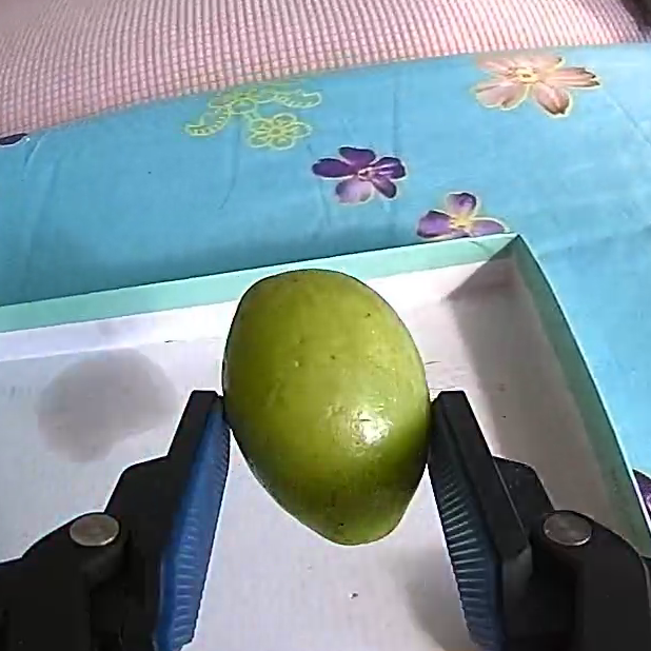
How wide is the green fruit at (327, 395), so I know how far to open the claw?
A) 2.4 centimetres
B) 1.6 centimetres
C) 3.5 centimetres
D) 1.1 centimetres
C)
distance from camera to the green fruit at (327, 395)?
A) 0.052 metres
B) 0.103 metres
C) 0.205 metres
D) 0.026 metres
B)
